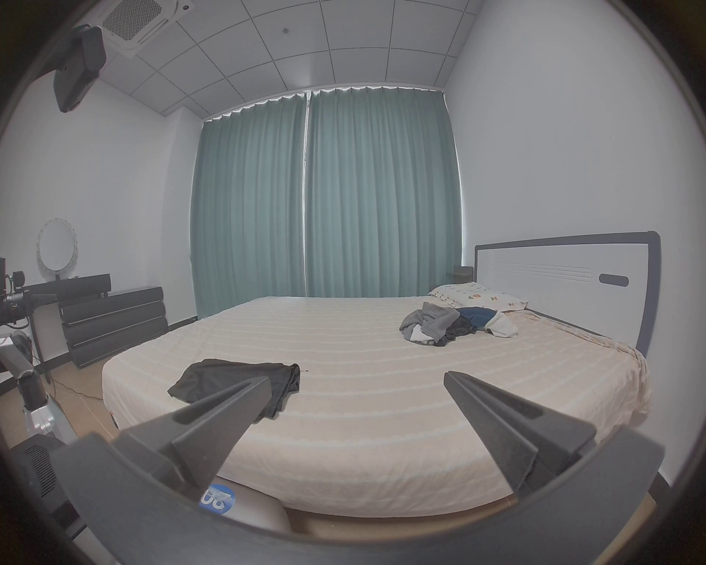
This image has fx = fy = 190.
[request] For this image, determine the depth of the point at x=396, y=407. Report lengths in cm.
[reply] about 37.4 cm
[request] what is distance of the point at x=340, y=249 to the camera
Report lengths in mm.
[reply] about 1949 mm
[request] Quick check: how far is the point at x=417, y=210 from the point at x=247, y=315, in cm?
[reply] about 180.9 cm
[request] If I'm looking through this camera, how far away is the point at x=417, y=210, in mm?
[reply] about 1852 mm
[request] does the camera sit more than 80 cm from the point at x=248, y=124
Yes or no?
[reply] yes
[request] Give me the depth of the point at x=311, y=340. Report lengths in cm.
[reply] about 75.3 cm
